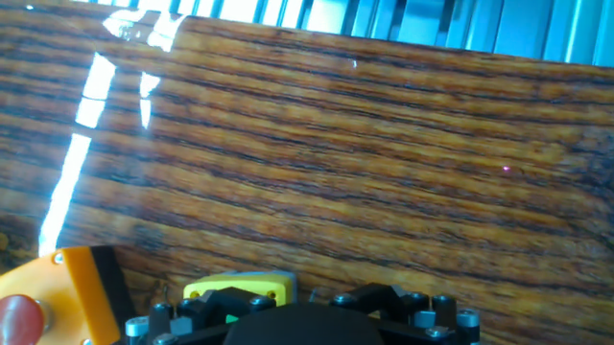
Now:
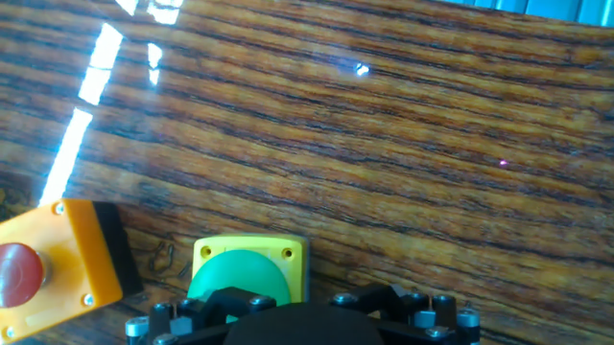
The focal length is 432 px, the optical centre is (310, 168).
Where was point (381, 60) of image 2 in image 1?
[358, 102]
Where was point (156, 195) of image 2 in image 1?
[151, 237]
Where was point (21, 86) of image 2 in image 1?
[21, 136]
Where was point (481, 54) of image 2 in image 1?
[452, 93]
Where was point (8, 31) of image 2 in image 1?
[6, 84]
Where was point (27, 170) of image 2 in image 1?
[28, 216]
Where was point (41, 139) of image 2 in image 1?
[41, 186]
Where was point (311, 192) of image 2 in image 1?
[296, 228]
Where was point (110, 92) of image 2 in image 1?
[105, 140]
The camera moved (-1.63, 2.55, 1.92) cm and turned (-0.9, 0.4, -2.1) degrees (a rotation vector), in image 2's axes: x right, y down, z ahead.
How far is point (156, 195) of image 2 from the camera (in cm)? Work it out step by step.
Match in image 1: (151, 237)
Lens distortion: small
Without the rotation = (151, 237) rotated by (0.9, -0.4, 2.1) degrees = (146, 224)
Parallax in y = 224 - 195 = 29 px
Pixels from centre = 224 - 168 = 56 px
Depth = (focal length * move down - pixels from centre * move ahead) / parallax = (432 * 2.55 - 56 * 1.92) / 29 = (1101.6 - 107.52) / 29 = 994.08 / 29 = 34.3 cm
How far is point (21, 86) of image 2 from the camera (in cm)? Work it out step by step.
Match in image 1: (21, 136)
Lens distortion: small
Without the rotation = (21, 136) rotated by (0.9, -0.4, 2.1) degrees = (18, 118)
Parallax in y = 118 - 86 = 32 px
Pixels from centre = 118 - 168 = -50 px
Depth = (focal length * move down - pixels from centre * move ahead) / parallax = (432 * 2.55 - (-50) * 1.92) / 32 = (1101.6 - (-96)) / 32 = 1197.6 / 32 = 37.4 cm
